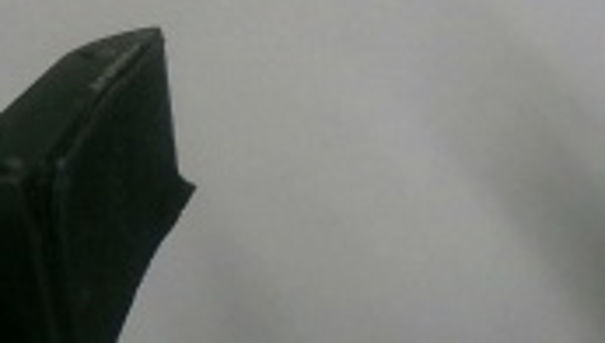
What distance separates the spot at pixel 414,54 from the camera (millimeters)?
Approximately 172 millimeters.
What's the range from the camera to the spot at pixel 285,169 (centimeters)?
Approximately 17.5 centimeters.
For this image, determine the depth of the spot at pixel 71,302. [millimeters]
Approximately 77 millimeters.
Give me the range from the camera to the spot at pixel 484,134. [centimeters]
Approximately 15.8 centimeters.
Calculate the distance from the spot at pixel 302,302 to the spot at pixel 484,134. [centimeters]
Approximately 5.2 centimeters.
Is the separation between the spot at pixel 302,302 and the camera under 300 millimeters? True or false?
True.
